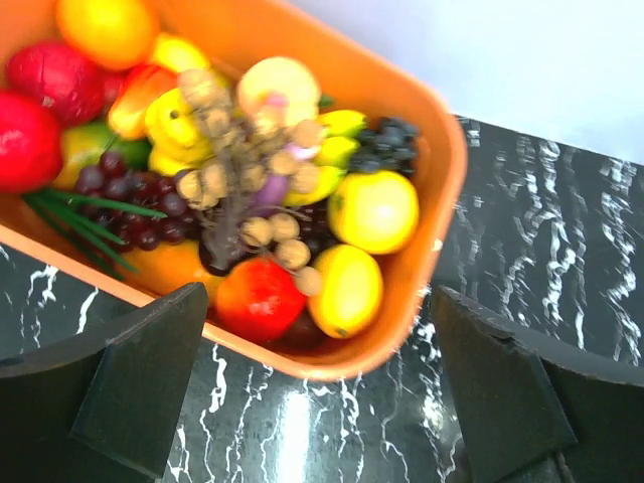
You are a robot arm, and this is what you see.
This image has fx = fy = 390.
Prompt: For this image, is the surface at [294, 107] less than 9.4 inches away from the camera? Answer yes or no.
Response: No.

Prompt: From the camera's point of view, is the surface at [476, 191] or the surface at [66, 381] farther away?
Response: surface at [476, 191]

Prompt: Camera-to-surface at [296, 448] range, in inches? Number only.
Response: 15.9

Prompt: In this photo, does the surface at [500, 56] lie less than 30 inches from the point the shot was taken from? Answer yes or no.
Response: Yes.

Prompt: What's the camera-distance offset of the surface at [344, 441] beyond the surface at [255, 123], in inches? Number only.
Response: 4.3

